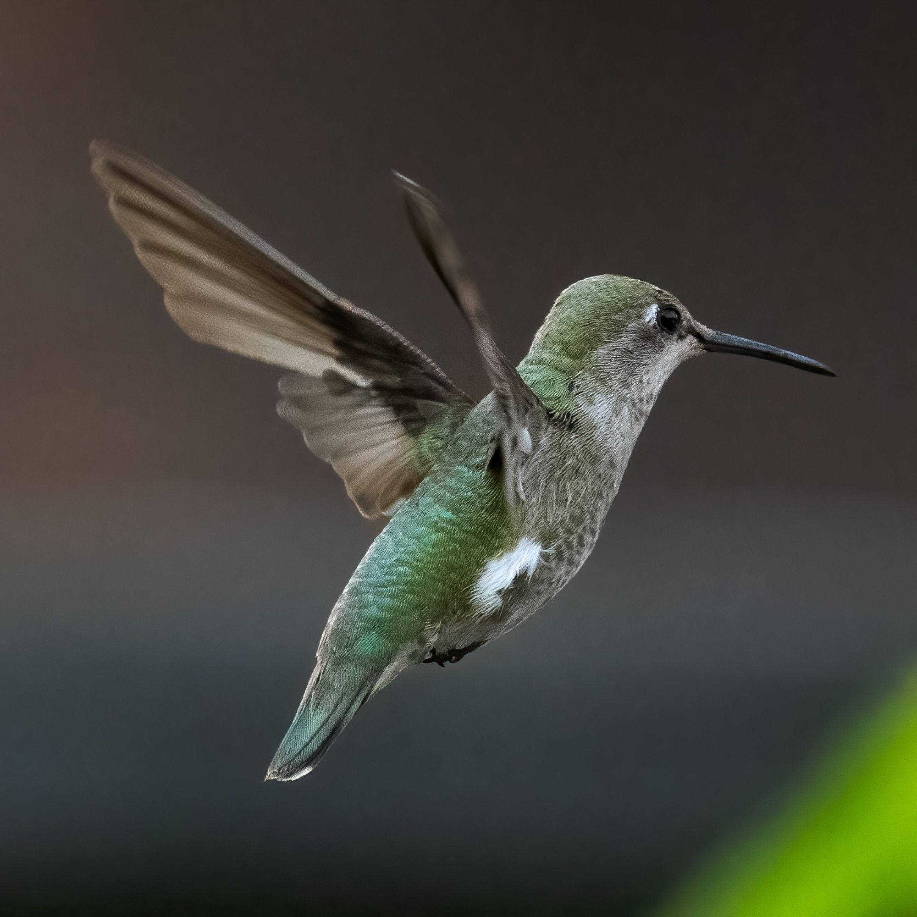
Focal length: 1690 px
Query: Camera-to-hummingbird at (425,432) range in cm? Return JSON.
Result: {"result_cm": 18.1}
